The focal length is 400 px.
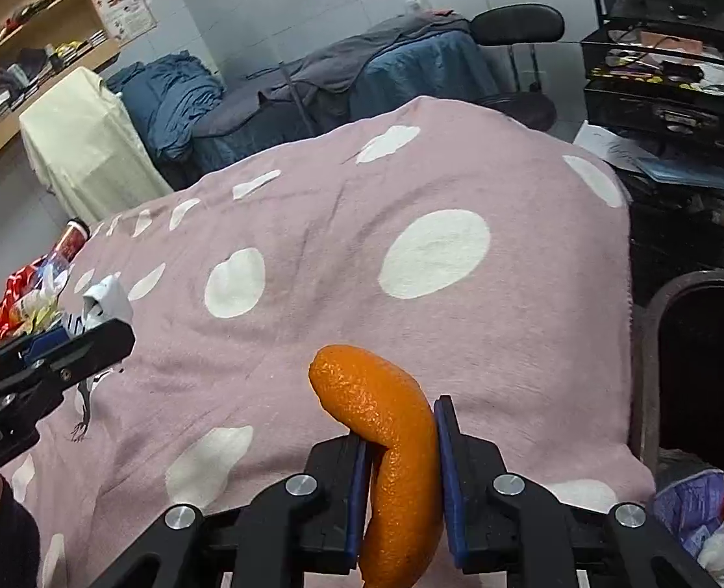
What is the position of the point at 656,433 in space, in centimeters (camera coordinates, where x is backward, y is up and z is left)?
(-16.1, -7.4, -15.6)

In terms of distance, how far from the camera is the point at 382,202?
0.296 meters

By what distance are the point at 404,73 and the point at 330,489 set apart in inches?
41.15

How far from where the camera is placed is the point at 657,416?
0.548ft

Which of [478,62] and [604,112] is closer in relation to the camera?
[604,112]

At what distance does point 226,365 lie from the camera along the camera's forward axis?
0.302m

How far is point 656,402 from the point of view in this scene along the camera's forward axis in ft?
0.567

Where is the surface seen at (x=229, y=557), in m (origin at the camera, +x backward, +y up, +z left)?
(-0.064, -0.052, 0.028)

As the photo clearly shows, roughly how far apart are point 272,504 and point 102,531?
0.209 meters

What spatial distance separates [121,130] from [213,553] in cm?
180.5

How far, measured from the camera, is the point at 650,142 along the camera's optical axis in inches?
23.26

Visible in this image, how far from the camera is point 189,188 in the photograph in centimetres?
66.8

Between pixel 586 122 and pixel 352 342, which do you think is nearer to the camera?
pixel 352 342

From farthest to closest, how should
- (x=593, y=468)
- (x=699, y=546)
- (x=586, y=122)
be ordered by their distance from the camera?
1. (x=586, y=122)
2. (x=699, y=546)
3. (x=593, y=468)

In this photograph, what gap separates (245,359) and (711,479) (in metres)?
0.446

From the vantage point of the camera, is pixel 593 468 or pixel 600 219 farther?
pixel 600 219

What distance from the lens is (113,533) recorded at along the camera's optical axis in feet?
0.570

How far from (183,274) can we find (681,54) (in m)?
0.699

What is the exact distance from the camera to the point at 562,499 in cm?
11.8

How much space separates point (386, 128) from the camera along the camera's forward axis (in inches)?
15.34

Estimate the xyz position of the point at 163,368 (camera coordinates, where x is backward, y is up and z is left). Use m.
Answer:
(-0.310, -0.061, 0.172)

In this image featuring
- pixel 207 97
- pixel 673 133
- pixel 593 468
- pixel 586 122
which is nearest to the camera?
pixel 593 468

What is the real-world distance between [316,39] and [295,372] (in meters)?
1.996
